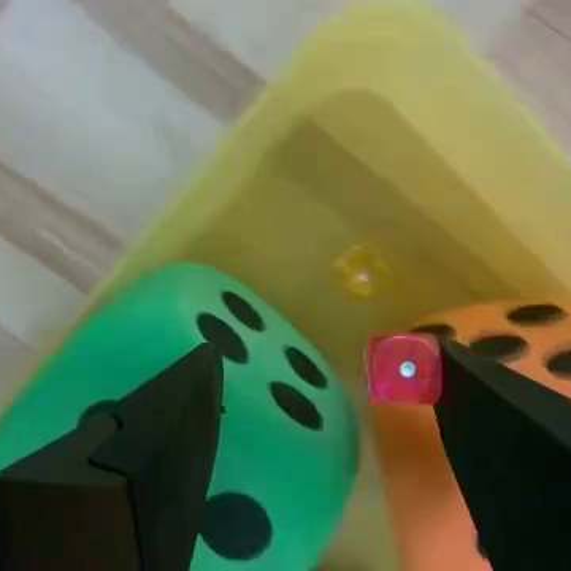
(1) Tell me, which is closer to the gripper's fingertips: the tiny yellow die near (359,272) or the green die near (276,460)?
Solution: The green die
(2) Would moving right or moving left take the gripper away from the tiny red die near (400,381)?
Solution: Left
(3) In the camera image, is the tiny red die near (400,381) up or down from the tiny yellow die near (359,272)?
Solution: Down
(4) Camera-relative depth: does the tiny yellow die near (359,272) move closer or farther to get to the tiny red die near (400,381)?
Solution: Closer
